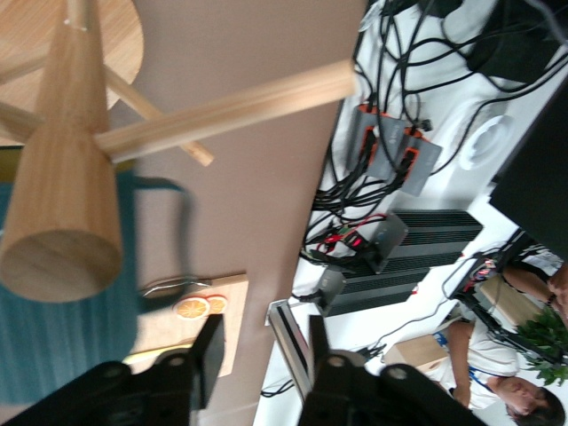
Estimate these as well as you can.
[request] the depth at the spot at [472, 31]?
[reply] The range from the camera to the spot at [472, 31] is 45.5 cm.
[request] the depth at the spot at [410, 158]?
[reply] The range from the camera to the spot at [410, 158] is 51.2 cm.
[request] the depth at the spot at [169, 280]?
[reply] The range from the camera to the spot at [169, 280] is 51.9 cm.
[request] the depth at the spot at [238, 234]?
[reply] The range from the camera to the spot at [238, 234] is 51.7 cm.
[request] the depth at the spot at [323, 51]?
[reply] The range from the camera to the spot at [323, 51] is 38.2 cm.
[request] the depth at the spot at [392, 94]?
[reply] The range from the camera to the spot at [392, 94] is 46.5 cm.
